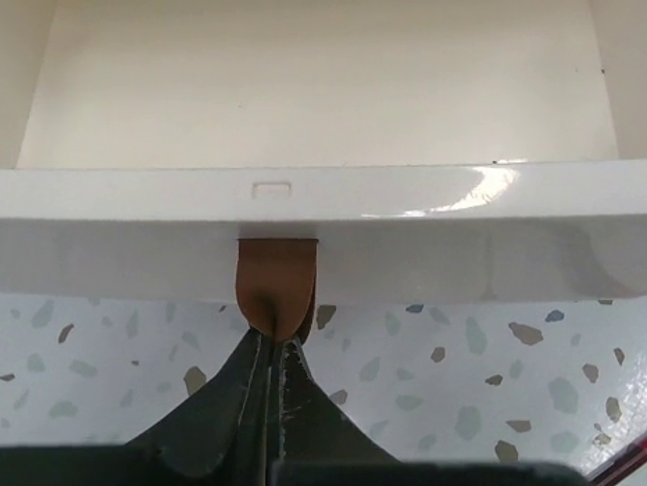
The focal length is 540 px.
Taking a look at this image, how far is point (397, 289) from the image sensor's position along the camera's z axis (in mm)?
162

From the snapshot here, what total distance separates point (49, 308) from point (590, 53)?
1.121 ft

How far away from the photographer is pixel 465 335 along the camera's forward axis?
1.099ft

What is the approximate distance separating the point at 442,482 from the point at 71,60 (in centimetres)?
23.6

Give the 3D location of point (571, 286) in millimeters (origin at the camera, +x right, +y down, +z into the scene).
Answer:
(71, 13, 157)

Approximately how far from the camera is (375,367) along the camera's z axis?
0.330 metres

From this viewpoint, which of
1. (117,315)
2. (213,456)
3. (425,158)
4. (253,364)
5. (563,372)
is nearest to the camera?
(213,456)

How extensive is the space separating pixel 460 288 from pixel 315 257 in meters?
0.053

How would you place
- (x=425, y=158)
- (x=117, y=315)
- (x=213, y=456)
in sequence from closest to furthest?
(x=213, y=456)
(x=425, y=158)
(x=117, y=315)

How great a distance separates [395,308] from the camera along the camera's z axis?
344mm

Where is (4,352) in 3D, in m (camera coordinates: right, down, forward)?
(-0.210, 0.072, 0.345)

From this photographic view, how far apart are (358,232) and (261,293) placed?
0.089 feet

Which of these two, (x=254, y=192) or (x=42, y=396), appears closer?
(x=254, y=192)

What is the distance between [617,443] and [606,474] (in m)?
0.019

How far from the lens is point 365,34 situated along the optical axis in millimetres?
214

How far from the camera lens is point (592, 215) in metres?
0.115

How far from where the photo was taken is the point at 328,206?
0.386 feet

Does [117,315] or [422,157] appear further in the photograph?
[117,315]

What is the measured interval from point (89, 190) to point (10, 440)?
0.920ft

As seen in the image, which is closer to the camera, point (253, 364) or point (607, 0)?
point (253, 364)

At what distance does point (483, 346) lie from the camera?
0.332 m

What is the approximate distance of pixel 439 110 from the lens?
201 mm

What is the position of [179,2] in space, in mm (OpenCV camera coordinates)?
(-60, -101, 225)
